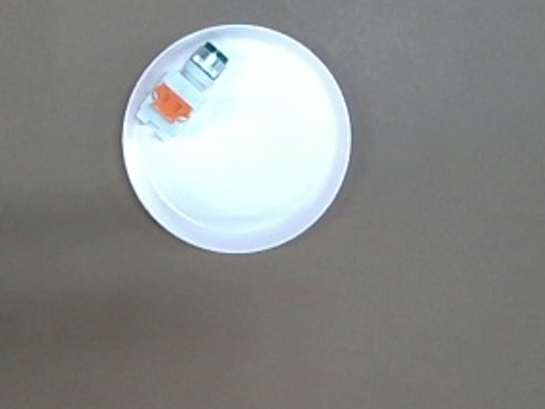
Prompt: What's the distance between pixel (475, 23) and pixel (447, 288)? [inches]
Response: 8.7 inches.

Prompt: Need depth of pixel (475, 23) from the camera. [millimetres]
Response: 613 millimetres.

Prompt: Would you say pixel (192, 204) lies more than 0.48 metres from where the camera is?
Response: Yep.

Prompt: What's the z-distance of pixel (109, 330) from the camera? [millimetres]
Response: 623 millimetres.

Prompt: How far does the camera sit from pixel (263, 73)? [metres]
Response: 0.600 metres.

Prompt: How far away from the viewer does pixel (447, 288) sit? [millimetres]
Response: 639 millimetres.

